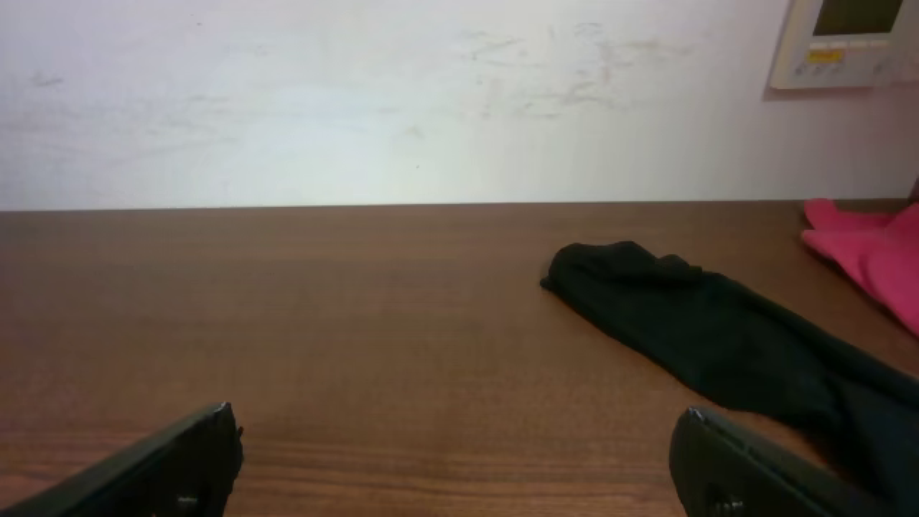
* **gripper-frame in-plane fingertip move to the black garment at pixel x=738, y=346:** Right: 8.1 inches, then down: 5.1 inches
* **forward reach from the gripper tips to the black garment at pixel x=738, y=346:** 8.3 inches
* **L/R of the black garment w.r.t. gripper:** Right
